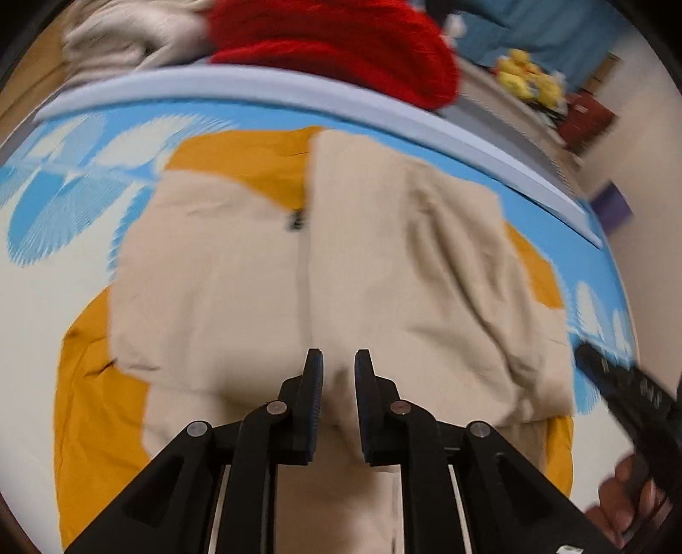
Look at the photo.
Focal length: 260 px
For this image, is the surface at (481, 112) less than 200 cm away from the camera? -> yes
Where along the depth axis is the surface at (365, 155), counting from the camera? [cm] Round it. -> 25
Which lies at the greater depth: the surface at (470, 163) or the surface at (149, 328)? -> surface at (470, 163)
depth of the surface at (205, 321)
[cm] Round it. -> 18
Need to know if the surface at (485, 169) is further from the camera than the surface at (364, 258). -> yes
